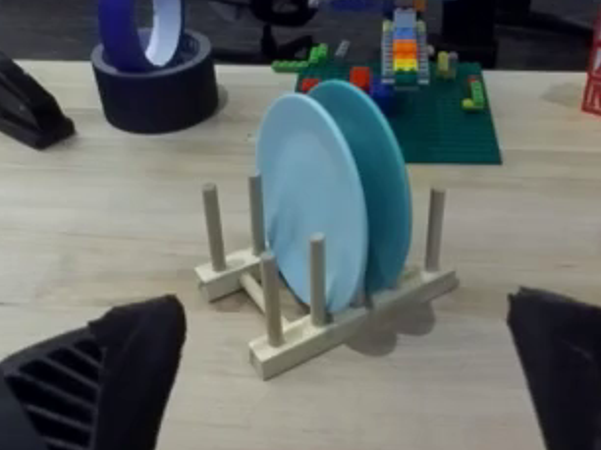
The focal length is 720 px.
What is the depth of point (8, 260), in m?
0.443
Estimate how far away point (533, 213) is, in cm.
47.3
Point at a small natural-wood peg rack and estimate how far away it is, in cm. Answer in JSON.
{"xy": [297, 340], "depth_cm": 36.8}
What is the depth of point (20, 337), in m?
0.393
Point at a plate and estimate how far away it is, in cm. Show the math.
Location: (348, 105)
Opposite edges: (343, 82), (400, 276)
Span in pixels = √((400 - 343)² + (276 - 82)²) = 202 px
Real span ≈ 10.0 cm
Distance = focal length · real span / span in pixels = 720 · 10.0 / 202 = 35.6 cm
